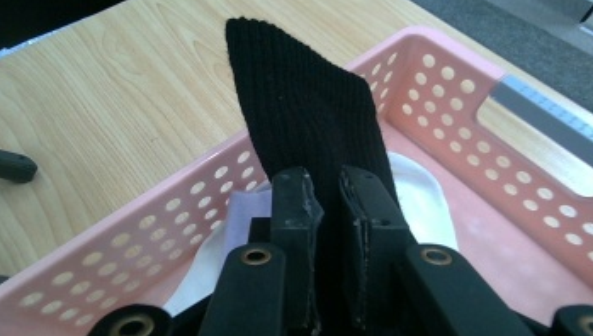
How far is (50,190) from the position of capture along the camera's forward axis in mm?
272

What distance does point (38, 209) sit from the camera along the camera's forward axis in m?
0.264

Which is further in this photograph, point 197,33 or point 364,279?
point 197,33

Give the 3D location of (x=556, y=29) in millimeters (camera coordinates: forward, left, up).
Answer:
(1274, -885, 471)

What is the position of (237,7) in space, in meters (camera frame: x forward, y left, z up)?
(0.377, 0.061, 0.163)

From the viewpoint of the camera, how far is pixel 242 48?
13.2 cm

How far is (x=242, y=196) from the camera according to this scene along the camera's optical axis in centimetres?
21.6

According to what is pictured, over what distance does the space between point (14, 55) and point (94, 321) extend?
11.17 inches

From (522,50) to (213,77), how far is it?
1.261 meters

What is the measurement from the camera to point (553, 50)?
122.9 cm

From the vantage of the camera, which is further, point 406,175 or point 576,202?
point 406,175

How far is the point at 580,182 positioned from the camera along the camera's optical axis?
270 mm

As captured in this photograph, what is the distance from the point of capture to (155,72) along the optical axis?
0.332 meters

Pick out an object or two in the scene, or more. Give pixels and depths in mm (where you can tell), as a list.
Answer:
- pink basket (457, 82): 235 mm
- black sock (304, 107)

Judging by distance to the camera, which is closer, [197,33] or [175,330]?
[175,330]

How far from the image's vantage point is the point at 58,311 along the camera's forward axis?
0.595ft

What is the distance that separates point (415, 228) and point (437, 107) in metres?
0.084

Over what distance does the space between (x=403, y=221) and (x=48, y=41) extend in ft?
1.334
